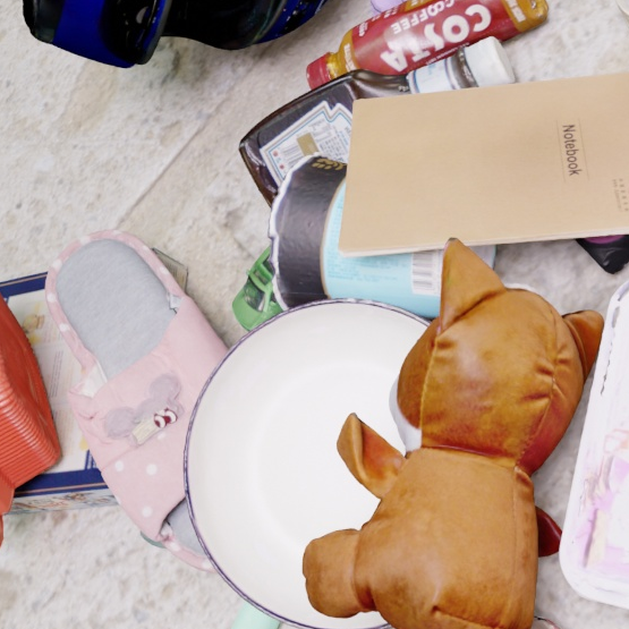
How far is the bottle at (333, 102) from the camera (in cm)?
72.0
